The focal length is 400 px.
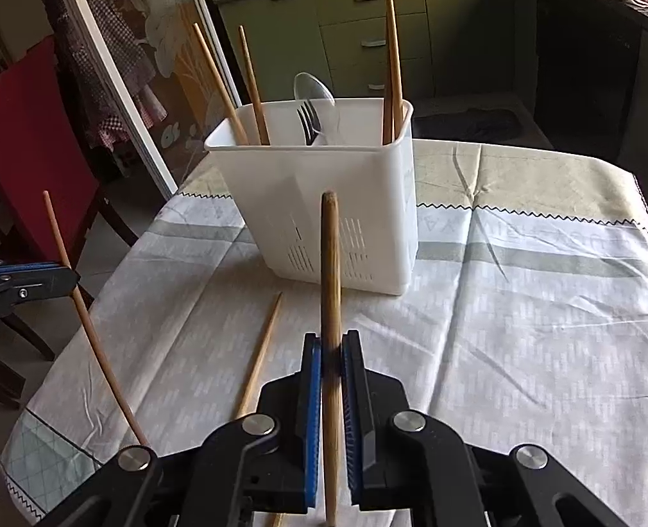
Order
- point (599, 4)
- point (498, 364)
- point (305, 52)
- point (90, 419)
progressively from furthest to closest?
point (305, 52) > point (599, 4) > point (90, 419) > point (498, 364)

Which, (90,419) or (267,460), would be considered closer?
(267,460)

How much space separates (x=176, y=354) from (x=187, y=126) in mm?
1036

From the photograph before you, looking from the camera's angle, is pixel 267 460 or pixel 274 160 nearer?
pixel 267 460

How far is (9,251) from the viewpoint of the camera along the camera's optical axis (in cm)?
102.8

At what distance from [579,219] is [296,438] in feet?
1.259

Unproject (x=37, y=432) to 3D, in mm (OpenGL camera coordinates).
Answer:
(-305, -183, -311)

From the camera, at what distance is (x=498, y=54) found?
150.7 cm

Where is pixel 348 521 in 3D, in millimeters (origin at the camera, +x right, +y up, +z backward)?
(16, -176, -228)

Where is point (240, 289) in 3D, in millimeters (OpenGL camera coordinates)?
(-82, -26, -382)

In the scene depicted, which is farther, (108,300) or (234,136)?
(108,300)

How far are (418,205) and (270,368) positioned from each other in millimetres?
223

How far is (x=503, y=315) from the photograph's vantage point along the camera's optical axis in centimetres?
30.0

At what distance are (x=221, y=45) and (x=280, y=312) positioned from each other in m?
1.580

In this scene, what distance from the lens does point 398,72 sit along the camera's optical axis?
0.764 ft

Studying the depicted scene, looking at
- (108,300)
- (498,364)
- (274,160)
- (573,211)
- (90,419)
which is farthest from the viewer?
(108,300)

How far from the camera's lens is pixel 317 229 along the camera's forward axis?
29.8 centimetres

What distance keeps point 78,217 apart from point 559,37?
1.717 meters

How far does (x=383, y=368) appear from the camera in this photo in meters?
0.298

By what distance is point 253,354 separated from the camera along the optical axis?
332 mm

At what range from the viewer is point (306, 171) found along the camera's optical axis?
251 millimetres

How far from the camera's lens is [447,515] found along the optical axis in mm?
54

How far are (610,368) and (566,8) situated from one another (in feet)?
4.051
